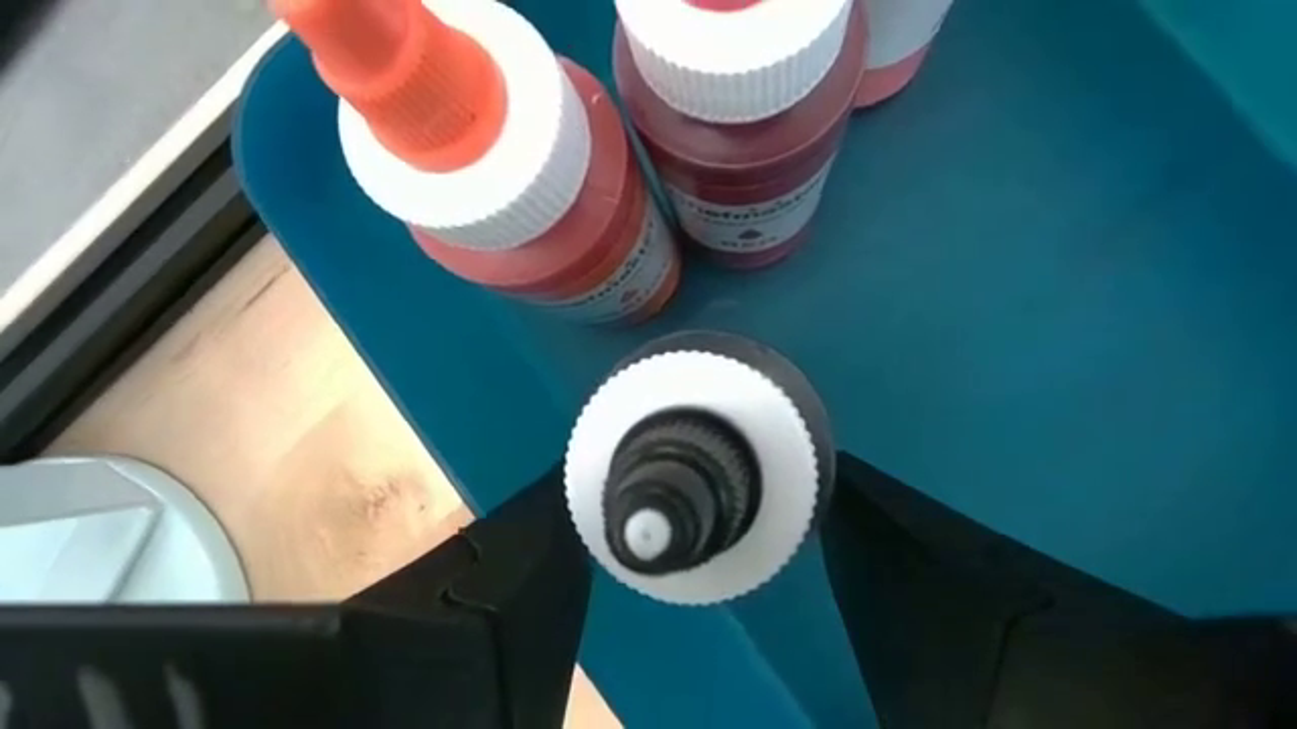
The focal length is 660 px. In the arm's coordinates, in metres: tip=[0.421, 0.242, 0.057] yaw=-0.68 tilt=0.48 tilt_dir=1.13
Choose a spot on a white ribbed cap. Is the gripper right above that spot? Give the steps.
White ribbed cap: pixel (779, 480)
Where the gripper would land: (713, 485)
Gap right in the image ≈ 0.008 m
Gap up in the image ≈ 0.003 m
Image right, in the arm's axes = (cos(yaw), sin(yaw)) = (cos(-0.68), sin(-0.68)) = (0.778, -0.629)
Image up, in the arm's axes = (-sin(yaw), cos(yaw)) = (0.629, 0.778)
Move = gap right * image right + gap up * image up = 0.008 * (0.778, -0.629) + 0.003 * (0.629, 0.778) = (0.008, -0.003) m
New position = tip + move = (0.421, 0.242) + (0.008, -0.003) = (0.429, 0.239) m
Distance to move = sqrt(0.008^2 + (-0.003)^2) = 0.009 m
Lined up (within 0.02 m)? 0.009 < 0.02, so yes
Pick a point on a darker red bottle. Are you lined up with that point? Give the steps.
Darker red bottle: pixel (740, 122)
Where the gripper would land: (713, 485)
Gap right in the image ≈ 0.005 m
Gap up in the image ≈ 0.044 m
Image right, in the arm's axes = (cos(yaw), sin(yaw)) = (cos(-0.68), sin(-0.68)) = (0.778, -0.629)
Image up, in the arm's axes = (-sin(yaw), cos(yaw)) = (0.629, 0.778)
Move = gap right * image right + gap up * image up = 0.005 * (0.778, -0.629) + 0.044 * (0.629, 0.778) = (0.032, 0.031) m
New position = tip + move = (0.421, 0.242) + (0.032, 0.031) = (0.453, 0.273) m
Distance to move = sqrt(0.032^2 + 0.031^2) = 0.045 m
Lined up (within 0.02 m)? 0.045 >= 0.02, so no
